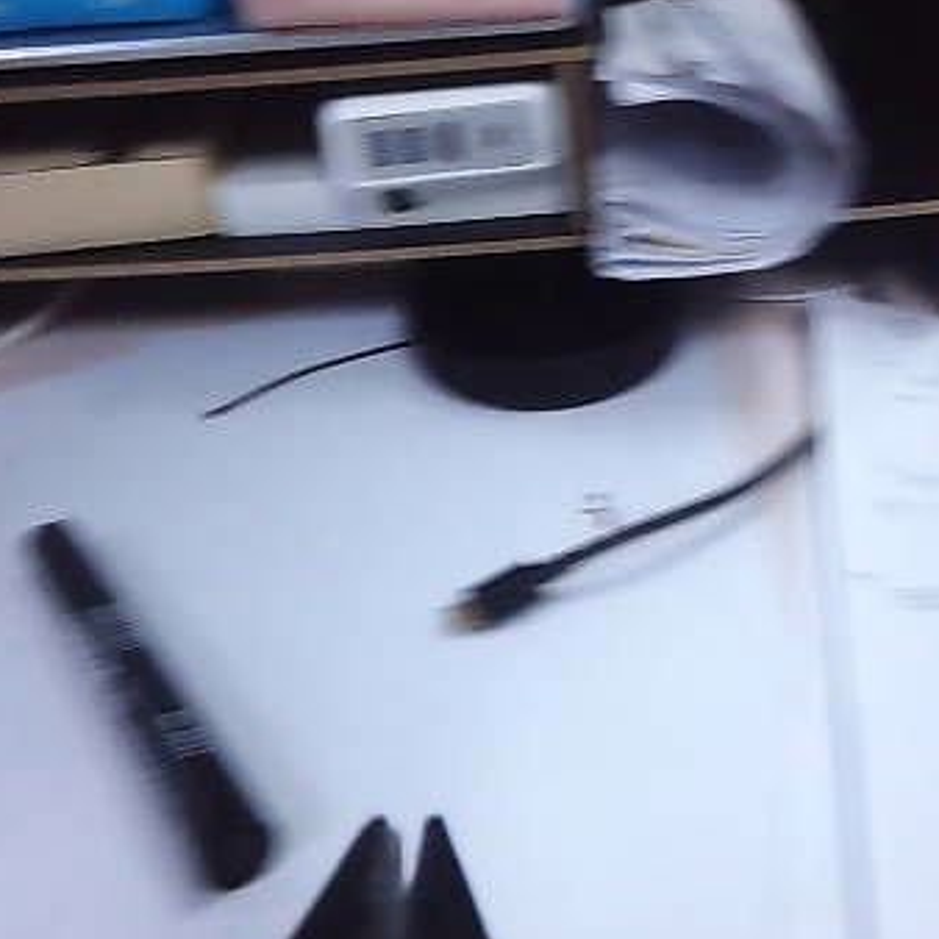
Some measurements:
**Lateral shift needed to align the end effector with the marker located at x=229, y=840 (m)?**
Left: 0.057 meters.

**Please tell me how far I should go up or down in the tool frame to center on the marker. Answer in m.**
Down: 0.146 meters.

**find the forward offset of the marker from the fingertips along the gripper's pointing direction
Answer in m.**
About 0.109 meters.

